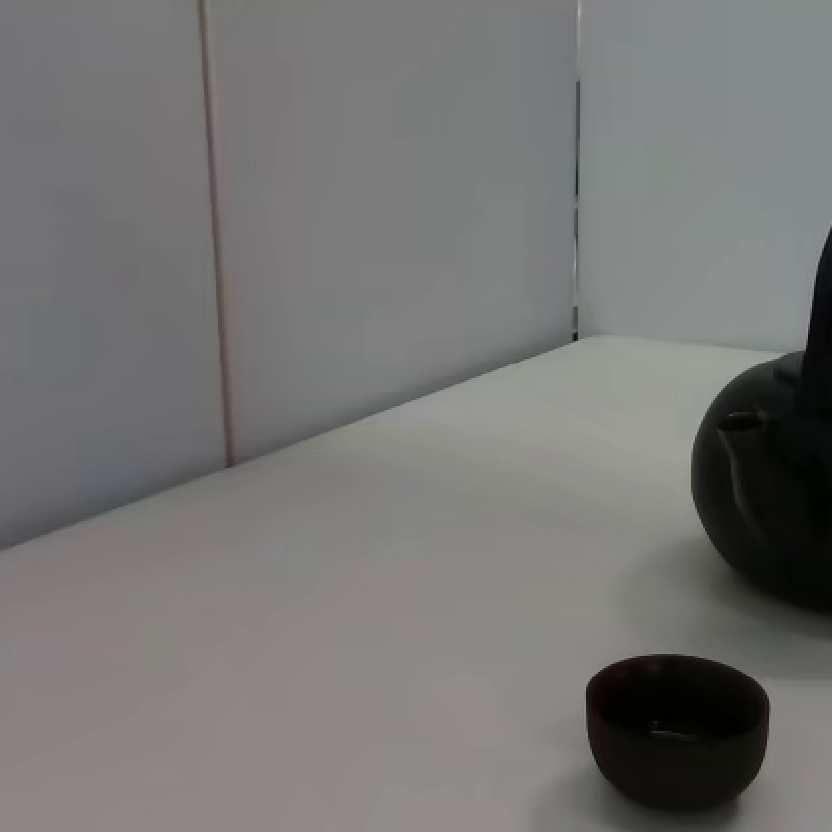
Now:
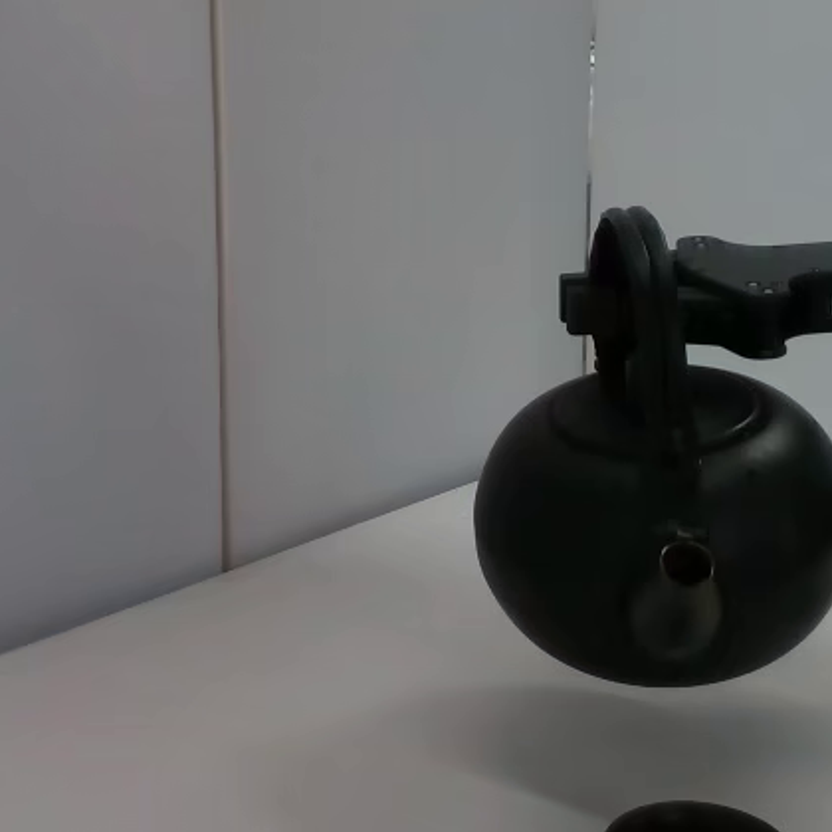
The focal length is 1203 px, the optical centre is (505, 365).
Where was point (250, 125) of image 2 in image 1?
[239, 23]
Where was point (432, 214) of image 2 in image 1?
[424, 113]
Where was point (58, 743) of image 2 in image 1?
[76, 621]
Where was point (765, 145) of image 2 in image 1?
[758, 37]
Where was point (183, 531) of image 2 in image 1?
[188, 427]
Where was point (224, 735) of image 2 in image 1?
[234, 612]
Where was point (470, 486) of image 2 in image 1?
[468, 383]
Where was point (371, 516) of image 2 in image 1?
[371, 412]
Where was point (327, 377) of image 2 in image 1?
[324, 276]
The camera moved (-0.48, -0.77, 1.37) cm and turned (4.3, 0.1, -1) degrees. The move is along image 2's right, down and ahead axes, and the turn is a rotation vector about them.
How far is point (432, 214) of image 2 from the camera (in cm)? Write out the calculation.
Match in image 1: (424, 113)
Lens distortion: small
Without the rotation = (424, 113) rotated by (-4.3, -0.1, 1) degrees = (427, 205)
Parallax in y = 205 - 214 = -9 px, too small to triangulate
Depth by eye ~ 76.8 cm
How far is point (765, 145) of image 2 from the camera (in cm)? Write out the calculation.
Match in image 1: (758, 37)
Lens distortion: small
Without the rotation = (758, 37) rotated by (-4.3, -0.1, 1) degrees = (756, 137)
Parallax in x = 756 - 765 = -9 px, too small to triangulate
Depth by eye ~ 87.8 cm
